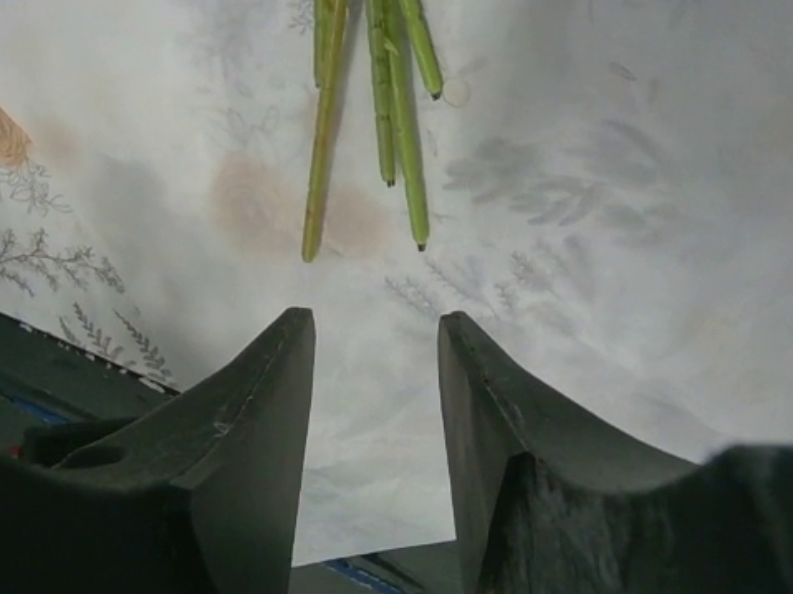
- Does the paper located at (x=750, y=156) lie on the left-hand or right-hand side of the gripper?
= right
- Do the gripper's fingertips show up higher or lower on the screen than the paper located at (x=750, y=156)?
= lower
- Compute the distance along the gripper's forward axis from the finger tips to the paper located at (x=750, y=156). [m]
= 0.050
